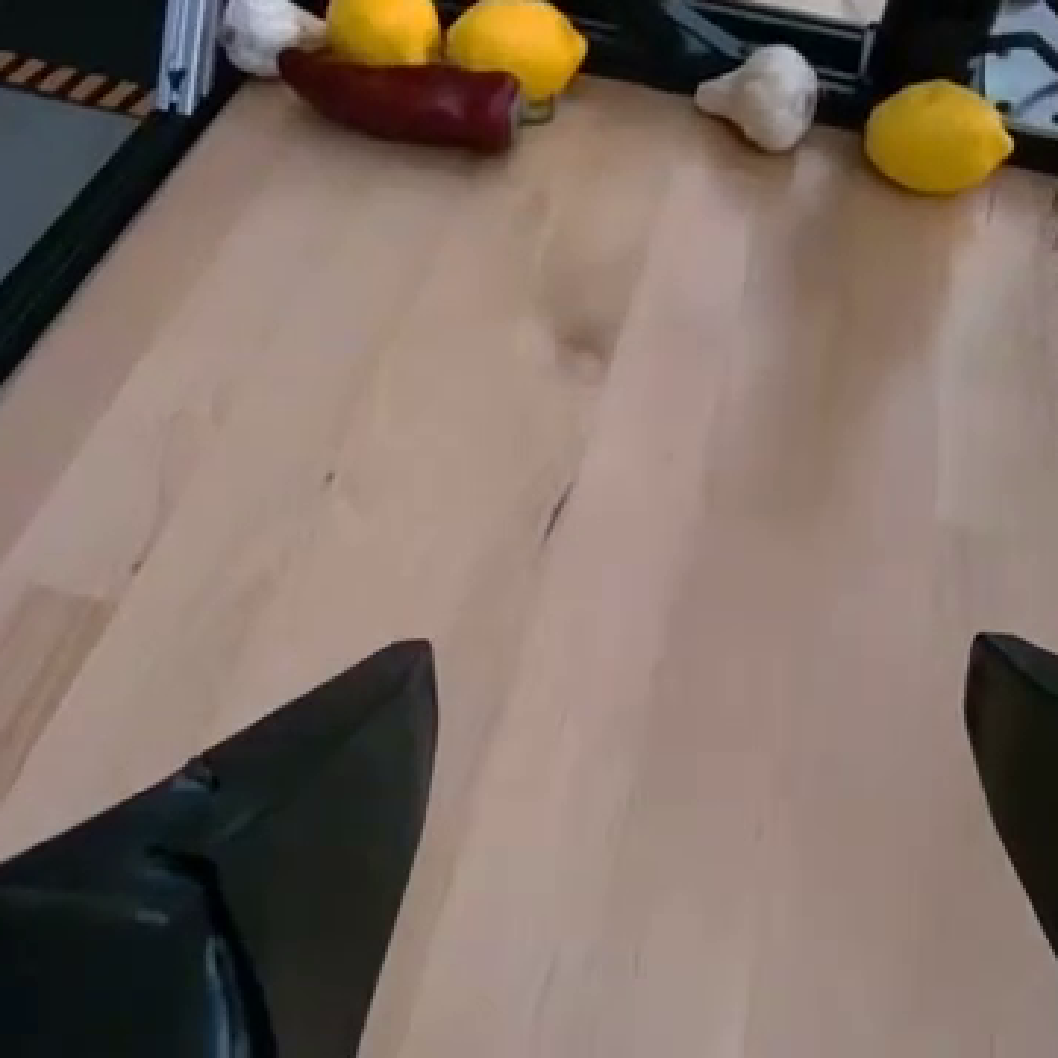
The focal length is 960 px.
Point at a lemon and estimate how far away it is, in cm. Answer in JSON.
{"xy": [938, 145], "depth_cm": 46.9}
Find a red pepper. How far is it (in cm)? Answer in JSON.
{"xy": [415, 104], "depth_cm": 46.8}
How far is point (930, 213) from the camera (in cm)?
48.4
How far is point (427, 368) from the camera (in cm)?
40.3
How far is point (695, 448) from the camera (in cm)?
38.9
